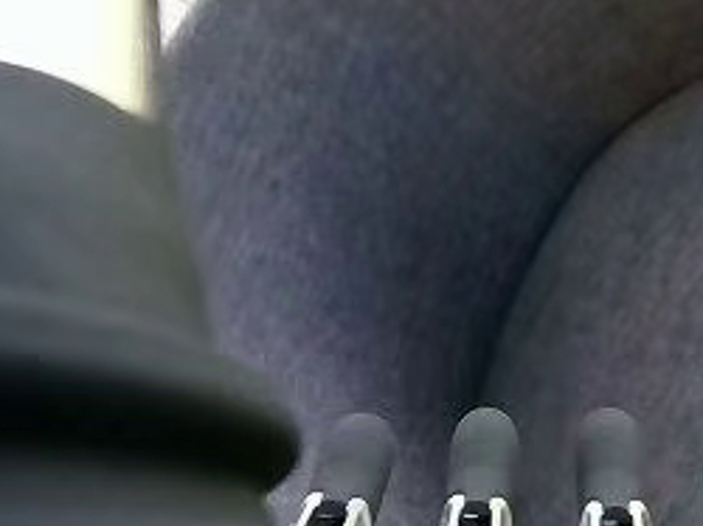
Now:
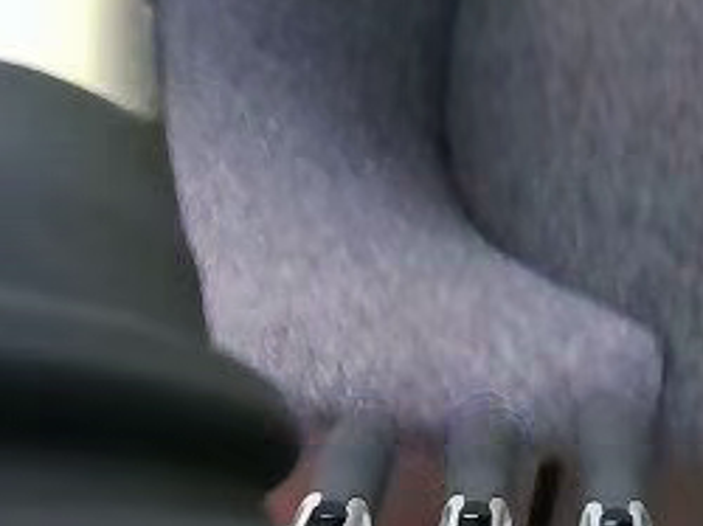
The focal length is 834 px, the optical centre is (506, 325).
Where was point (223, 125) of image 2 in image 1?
[274, 379]
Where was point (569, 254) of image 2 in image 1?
out of view
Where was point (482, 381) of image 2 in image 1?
out of view
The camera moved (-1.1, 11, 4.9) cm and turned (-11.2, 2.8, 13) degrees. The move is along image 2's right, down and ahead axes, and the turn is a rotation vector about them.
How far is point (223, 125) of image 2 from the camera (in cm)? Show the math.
Match in image 1: (274, 379)
Lens distortion: small
With the camera's turn undone = (274, 379) rotated by (11.2, -2.8, -13) degrees = (229, 273)
Disparity in y = 273 - 125 = 148 px
Pixels from centre = 273 - 325 = -52 px
Depth = (focal length * move down - pixels from centre * move ahead) / disparity = (834 * 11 - (-52) * 4.9) / 148 = (9174 - (-254.8)) / 148 = 9428.8 / 148 = 63.7 cm
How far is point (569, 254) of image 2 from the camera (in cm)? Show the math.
Match in image 1: out of view, so can't triangulate
Depth by eye ~ 55.1 cm
